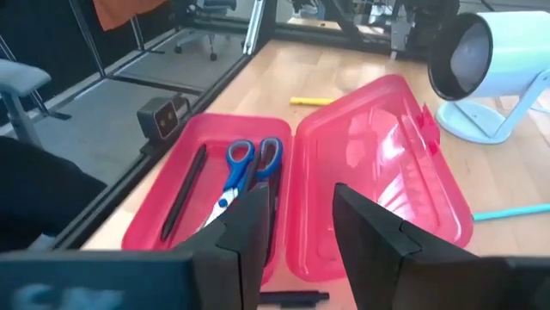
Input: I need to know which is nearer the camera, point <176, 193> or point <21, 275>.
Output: point <21, 275>
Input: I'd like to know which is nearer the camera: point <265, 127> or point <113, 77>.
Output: point <265, 127>
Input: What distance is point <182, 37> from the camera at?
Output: 281.7 cm
